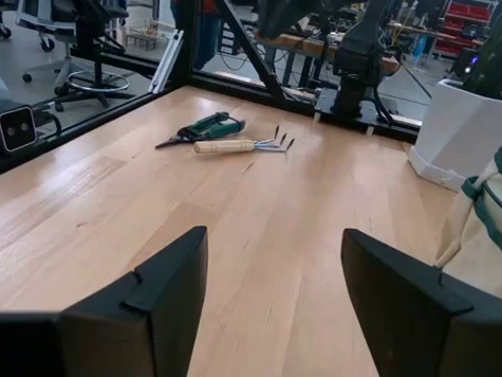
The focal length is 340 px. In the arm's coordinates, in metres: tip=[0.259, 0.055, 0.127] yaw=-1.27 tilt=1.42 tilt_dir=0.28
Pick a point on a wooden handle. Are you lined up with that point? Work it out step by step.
Wooden handle: at (228, 145)
Spot straight below the gripper: below the picture
Error right in the picture ≈ -0.018 m
Error up in the picture ≈ 0.367 m
Picture right, in the arm's axes = (cos(yaw), sin(yaw)) = (cos(-1.27), sin(-1.27)) = (0.296, -0.955)
Picture up, in the arm's axes = (-sin(yaw), cos(yaw)) = (0.955, 0.296)
Move = error right × picture right + error up × picture up = -0.018 × (0.296, -0.955) + 0.367 × (0.955, 0.296) = (0.345, 0.126) m
New position = tip + move = (0.259, 0.055) + (0.345, 0.126) = (0.604, 0.181) m
Length of the move = √(0.345² + 0.126²) = 0.367 m
Lined up (within 0.02 m)? 0.367 ≥ 0.02, so no
